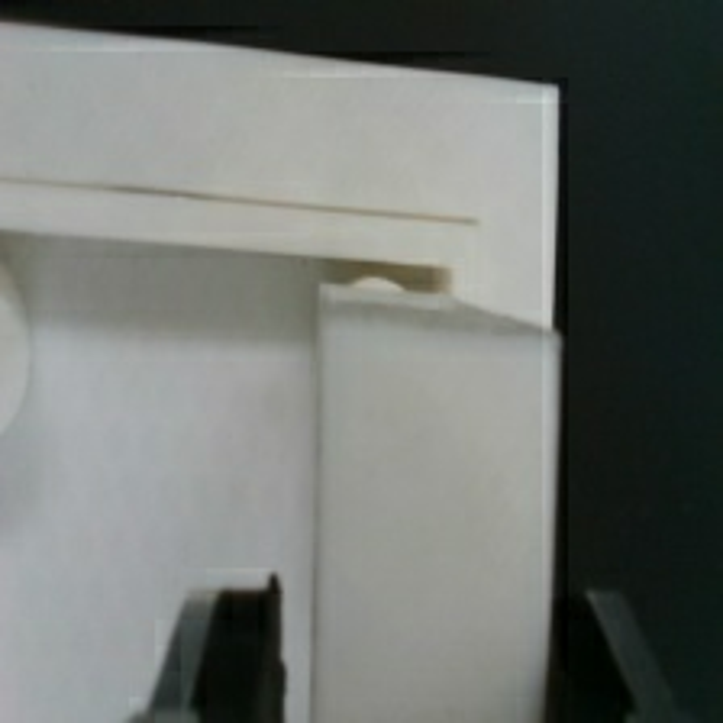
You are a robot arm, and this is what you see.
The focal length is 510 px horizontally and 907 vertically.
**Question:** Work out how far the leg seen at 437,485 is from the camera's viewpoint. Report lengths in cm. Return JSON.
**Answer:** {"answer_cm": 7.8}

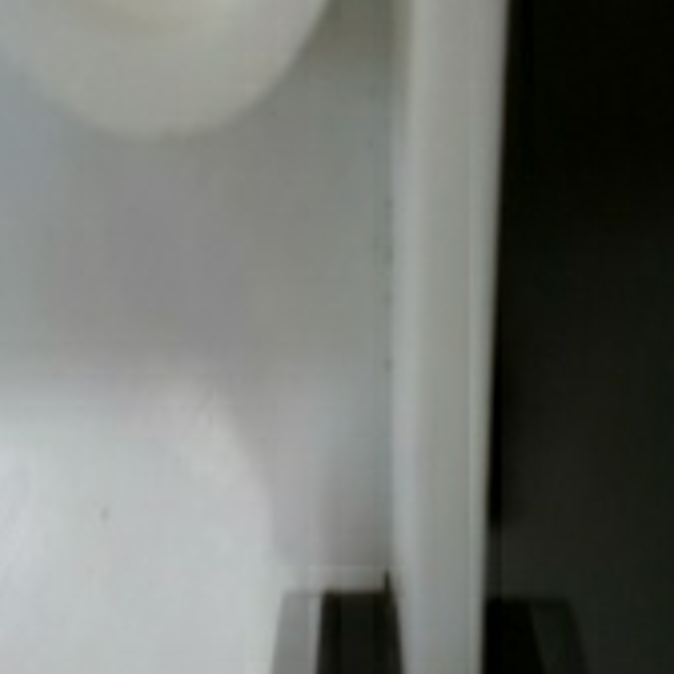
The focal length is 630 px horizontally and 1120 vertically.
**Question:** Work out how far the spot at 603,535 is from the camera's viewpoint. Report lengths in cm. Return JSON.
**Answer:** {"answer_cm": 9.8}

